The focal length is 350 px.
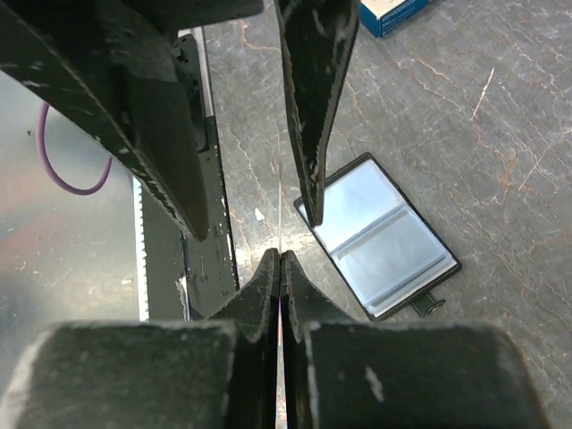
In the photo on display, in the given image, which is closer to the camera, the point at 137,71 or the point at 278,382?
the point at 278,382

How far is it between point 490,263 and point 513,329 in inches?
2.41

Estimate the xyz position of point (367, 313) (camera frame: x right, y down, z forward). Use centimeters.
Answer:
(8.3, 9.7, 34.8)

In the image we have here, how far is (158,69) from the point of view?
0.390 ft

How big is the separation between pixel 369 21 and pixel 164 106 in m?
0.39

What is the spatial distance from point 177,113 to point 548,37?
0.44 metres

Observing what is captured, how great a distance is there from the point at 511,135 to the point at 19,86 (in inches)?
29.54

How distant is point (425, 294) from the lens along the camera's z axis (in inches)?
13.38

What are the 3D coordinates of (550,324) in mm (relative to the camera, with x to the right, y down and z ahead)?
(236, 97, 307)

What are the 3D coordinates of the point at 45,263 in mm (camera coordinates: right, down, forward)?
(-331, 65, 479)

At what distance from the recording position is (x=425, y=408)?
0.096 ft

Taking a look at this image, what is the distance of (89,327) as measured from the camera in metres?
0.03

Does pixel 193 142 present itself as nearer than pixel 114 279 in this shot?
Yes

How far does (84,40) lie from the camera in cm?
8.4

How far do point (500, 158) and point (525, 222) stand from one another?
6.9cm

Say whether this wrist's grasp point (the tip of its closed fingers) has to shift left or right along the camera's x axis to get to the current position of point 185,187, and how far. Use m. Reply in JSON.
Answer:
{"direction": "left", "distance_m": 0.034}

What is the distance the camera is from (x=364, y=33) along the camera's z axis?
0.44 m

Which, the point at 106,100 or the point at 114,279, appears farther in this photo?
the point at 114,279

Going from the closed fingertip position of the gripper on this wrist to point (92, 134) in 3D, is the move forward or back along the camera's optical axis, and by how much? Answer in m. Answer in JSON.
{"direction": "back", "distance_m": 0.052}

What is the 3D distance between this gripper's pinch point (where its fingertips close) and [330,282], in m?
0.23

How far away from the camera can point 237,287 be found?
398 mm

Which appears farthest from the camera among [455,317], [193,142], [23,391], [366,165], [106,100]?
[366,165]

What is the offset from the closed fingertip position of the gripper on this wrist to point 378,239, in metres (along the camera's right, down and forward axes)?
(0.098, 0.006, 0.209)

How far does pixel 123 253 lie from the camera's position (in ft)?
1.47

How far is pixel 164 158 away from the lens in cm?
11.6

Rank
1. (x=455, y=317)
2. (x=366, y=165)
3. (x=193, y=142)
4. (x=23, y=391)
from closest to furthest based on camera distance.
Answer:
(x=23, y=391) → (x=193, y=142) → (x=455, y=317) → (x=366, y=165)

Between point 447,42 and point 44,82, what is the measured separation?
1.456 ft
